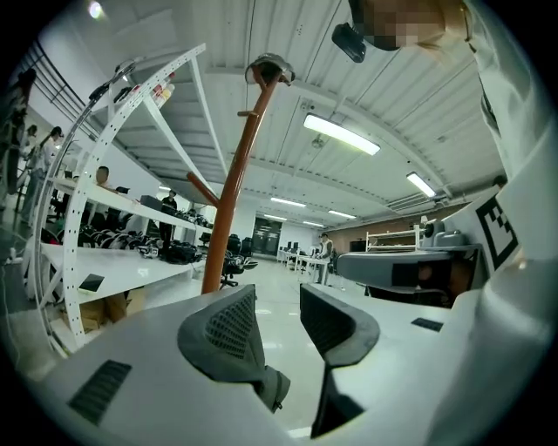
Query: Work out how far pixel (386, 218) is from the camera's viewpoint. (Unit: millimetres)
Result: 3732
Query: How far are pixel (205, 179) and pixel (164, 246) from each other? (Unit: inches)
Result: 53.2
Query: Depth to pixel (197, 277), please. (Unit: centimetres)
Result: 205.0
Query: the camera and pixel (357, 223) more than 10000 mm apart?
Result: No
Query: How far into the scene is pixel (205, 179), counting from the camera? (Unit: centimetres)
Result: 193.4
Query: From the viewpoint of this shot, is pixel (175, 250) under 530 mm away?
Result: No
